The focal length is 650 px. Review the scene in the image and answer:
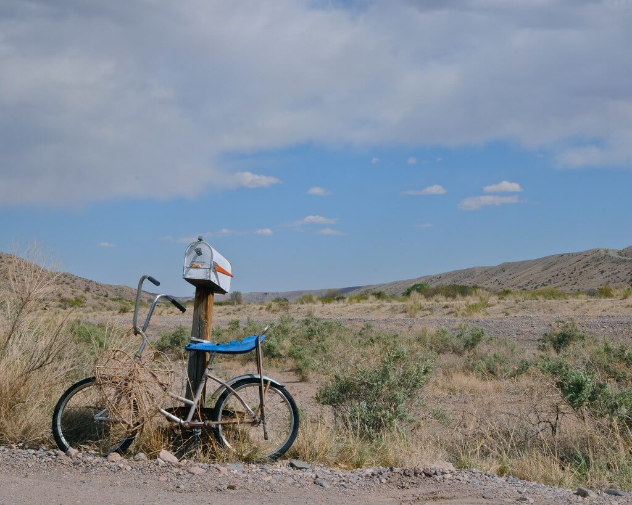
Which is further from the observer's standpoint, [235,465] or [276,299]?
[276,299]

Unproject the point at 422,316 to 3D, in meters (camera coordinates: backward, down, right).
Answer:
(-31.22, 3.09, 5.13)

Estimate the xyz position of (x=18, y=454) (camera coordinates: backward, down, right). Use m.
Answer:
(-6.42, 2.00, -2.95)

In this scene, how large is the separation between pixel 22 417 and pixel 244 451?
100 inches

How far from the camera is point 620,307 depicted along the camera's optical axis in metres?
29.0

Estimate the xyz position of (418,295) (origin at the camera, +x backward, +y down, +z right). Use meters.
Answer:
(-39.97, 2.63, 6.34)

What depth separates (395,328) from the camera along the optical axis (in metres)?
24.3

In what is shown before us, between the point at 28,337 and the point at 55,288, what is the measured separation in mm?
846

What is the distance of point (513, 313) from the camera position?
30.3m

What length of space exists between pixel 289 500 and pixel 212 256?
102 inches

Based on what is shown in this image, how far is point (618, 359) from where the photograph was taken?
12539 mm

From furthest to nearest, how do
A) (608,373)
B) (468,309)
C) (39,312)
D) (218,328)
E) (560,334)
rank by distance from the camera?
(468,309) > (218,328) > (560,334) > (608,373) > (39,312)

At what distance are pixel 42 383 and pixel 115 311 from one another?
36.7 meters

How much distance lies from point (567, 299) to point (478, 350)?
59.2ft

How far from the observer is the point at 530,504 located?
514cm

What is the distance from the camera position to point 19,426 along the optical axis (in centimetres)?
693

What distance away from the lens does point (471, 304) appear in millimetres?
32031

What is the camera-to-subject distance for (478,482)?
18.9ft

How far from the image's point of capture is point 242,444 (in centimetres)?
643

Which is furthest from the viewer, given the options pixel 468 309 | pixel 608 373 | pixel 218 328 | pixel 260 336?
pixel 468 309

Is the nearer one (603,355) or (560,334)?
(603,355)

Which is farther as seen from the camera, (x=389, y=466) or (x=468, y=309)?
(x=468, y=309)

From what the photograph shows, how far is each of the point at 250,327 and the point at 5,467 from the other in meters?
16.4
